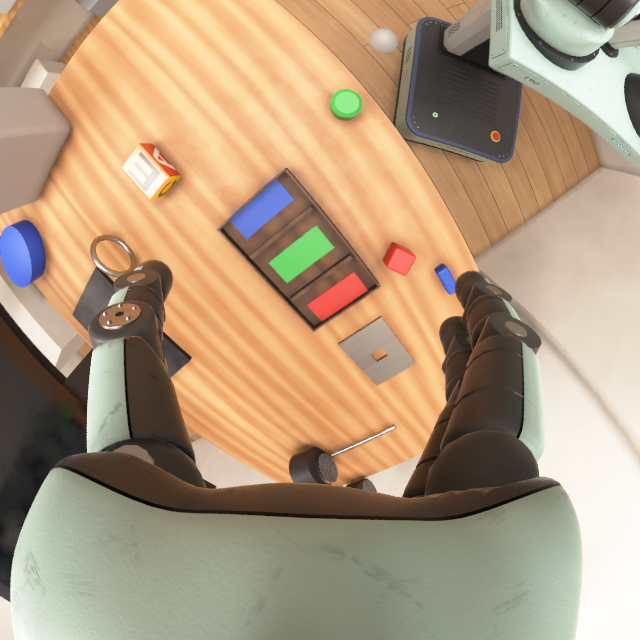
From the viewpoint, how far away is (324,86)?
294mm

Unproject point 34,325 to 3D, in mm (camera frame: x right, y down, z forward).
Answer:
(-1484, 29, 965)

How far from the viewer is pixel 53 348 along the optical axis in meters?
1.04

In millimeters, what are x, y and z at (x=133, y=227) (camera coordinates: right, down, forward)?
(-307, -153, 387)

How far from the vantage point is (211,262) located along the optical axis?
425 mm

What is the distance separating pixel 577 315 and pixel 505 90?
0.91m

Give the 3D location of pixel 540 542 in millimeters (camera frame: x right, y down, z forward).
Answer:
(30, 30, 22)

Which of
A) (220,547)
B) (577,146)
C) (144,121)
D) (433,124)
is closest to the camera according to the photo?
(220,547)

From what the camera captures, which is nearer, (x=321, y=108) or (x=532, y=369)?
(x=532, y=369)

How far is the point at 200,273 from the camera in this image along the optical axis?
434 mm

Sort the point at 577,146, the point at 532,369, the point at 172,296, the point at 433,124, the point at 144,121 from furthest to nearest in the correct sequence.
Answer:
the point at 577,146 → the point at 433,124 → the point at 172,296 → the point at 144,121 → the point at 532,369

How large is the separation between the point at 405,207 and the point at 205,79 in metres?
0.35

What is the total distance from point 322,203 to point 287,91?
0.17 m

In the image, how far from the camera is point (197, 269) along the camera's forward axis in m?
0.43

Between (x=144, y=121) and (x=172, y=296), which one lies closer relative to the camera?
(x=144, y=121)

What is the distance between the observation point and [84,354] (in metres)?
1.70

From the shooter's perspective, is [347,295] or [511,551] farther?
[347,295]

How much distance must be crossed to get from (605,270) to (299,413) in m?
1.21

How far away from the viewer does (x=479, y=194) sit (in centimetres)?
117.6

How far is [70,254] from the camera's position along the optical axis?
40.2 cm

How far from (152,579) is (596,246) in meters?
1.46

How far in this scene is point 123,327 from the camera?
0.262ft

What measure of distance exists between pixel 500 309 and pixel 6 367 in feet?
1.75
